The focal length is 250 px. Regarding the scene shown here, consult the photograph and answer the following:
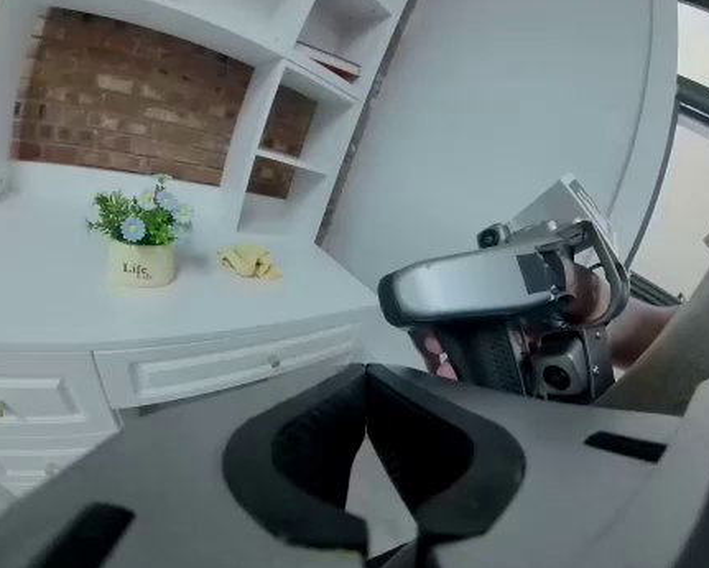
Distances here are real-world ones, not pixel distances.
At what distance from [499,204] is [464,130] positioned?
0.255 metres

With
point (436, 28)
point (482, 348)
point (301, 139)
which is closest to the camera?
point (482, 348)

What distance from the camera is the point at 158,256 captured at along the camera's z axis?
36.6cm

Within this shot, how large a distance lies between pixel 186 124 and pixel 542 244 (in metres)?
0.987

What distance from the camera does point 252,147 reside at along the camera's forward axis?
1.883ft

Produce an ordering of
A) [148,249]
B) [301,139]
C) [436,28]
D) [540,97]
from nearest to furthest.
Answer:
1. [148,249]
2. [540,97]
3. [436,28]
4. [301,139]

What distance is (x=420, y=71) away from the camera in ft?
2.196

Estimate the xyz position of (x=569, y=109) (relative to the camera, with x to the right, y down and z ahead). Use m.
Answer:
(0.570, -0.435, 0.418)

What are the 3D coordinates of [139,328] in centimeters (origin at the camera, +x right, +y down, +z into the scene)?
(-32.0, 7.7, 31.0)

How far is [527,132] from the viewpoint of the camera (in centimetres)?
50.6

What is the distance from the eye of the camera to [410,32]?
656 mm

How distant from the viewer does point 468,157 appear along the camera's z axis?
626mm

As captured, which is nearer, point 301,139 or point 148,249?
point 148,249

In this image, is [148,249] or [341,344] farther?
[341,344]

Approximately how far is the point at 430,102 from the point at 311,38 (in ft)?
1.635

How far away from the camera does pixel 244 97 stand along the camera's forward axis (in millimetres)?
640

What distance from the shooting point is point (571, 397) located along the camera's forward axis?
0.393 feet

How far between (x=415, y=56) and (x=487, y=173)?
553 mm

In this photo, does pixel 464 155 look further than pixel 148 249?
Yes

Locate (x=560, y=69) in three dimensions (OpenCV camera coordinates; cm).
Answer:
(57.0, -56.3, 39.7)

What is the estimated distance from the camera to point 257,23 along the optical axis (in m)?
0.494

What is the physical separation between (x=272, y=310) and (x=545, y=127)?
0.812 m

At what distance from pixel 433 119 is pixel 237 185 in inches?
25.72
